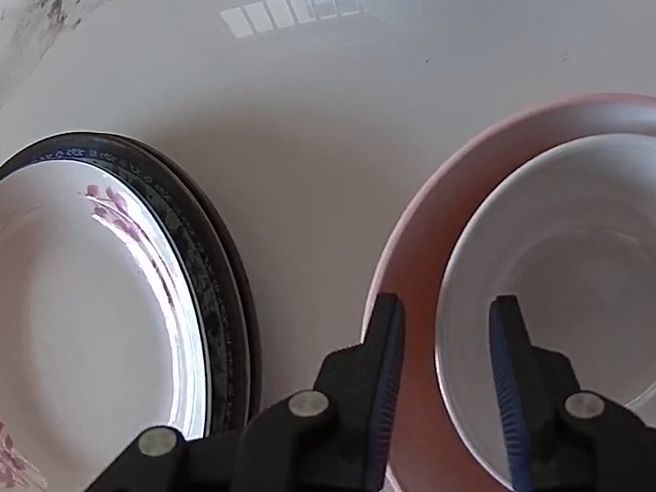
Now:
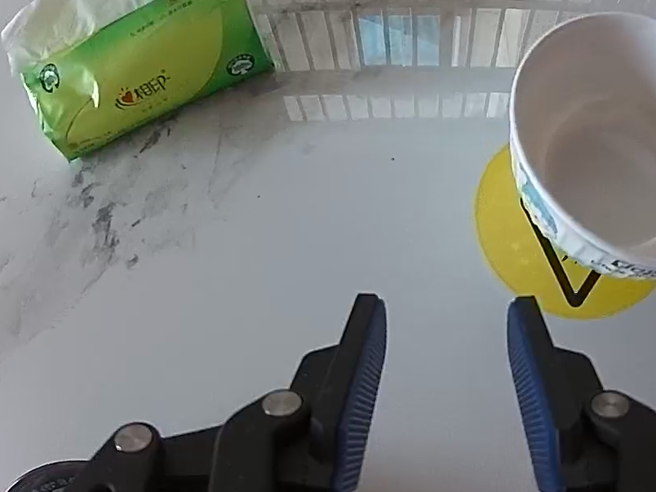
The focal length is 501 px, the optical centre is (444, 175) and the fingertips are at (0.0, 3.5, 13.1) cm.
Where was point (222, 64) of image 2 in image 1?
out of view
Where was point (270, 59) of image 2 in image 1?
out of view
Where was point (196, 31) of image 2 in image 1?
out of view
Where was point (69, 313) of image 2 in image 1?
[28, 77]
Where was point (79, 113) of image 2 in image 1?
out of view
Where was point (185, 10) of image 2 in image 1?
out of view
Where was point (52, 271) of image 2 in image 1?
[16, 58]
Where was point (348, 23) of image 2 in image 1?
out of view
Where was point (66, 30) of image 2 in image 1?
out of view
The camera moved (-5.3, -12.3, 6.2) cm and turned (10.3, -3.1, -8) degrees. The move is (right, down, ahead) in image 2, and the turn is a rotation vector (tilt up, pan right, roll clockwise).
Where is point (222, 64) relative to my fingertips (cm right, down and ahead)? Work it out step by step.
In image 1: out of view, so can't triangulate
Estimated depth: about 23.2 cm
Right of the camera: about -11.2 cm
Down from the camera: about -5.7 cm
From the fingertips = (right, down, depth) - fingertips = (-11.2, -5.7, 23.2) - (0.0, 3.5, 13.1) = (-11.2, -9.2, 10.1) cm
Between the fingers? no
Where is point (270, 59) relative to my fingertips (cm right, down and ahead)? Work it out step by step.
In image 1: out of view, so can't triangulate
Estimated depth: about 25.6 cm
Right of the camera: about -9.5 cm
Down from the camera: about -6.3 cm
From the fingertips = (right, down, depth) - fingertips = (-9.5, -6.3, 25.6) - (0.0, 3.5, 13.1) = (-9.5, -9.8, 12.5) cm
Between the fingers? no
